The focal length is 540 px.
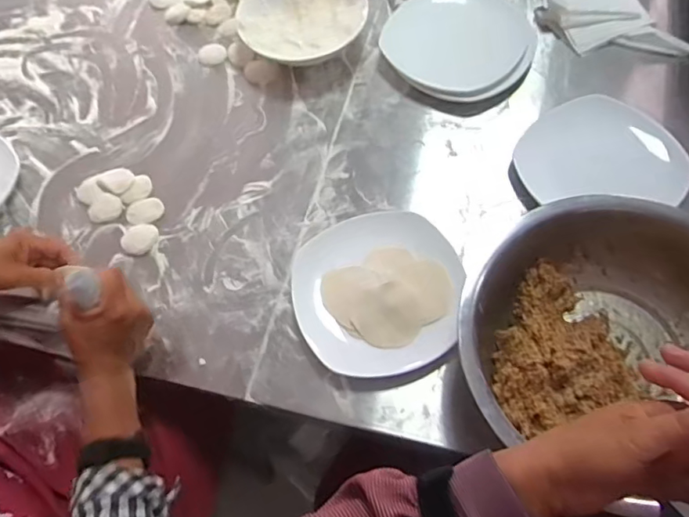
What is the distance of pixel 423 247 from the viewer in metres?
0.605

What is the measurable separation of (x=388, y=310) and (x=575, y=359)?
0.187 meters

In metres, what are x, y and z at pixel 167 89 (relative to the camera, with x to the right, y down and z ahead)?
(-0.245, -0.233, 0.761)

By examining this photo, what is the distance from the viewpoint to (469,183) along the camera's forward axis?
649 millimetres

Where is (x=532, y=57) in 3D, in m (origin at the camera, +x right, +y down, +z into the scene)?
(0.253, -0.269, 0.723)

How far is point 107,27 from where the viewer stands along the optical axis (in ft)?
2.724

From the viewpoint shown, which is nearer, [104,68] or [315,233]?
[315,233]

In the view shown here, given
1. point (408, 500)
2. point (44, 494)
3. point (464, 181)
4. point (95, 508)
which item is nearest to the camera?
point (408, 500)

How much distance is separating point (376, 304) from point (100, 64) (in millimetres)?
556

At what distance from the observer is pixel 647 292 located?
1.811 feet

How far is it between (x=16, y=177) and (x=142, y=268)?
0.231 m

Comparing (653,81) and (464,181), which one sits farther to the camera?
(653,81)

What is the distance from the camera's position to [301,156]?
684mm

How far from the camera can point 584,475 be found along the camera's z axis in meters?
0.327

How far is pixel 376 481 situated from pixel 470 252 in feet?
1.030

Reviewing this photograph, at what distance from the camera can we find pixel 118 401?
52.1 cm

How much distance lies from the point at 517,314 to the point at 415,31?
37.4cm

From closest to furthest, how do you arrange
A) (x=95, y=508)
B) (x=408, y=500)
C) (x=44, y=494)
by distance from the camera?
(x=408, y=500)
(x=95, y=508)
(x=44, y=494)

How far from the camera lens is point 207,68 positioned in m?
0.769

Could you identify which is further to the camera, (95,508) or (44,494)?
(44,494)

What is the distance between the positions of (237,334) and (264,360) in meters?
0.043

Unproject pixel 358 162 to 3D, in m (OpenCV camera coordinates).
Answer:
(0.018, -0.119, 0.676)

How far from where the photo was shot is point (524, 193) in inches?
24.76
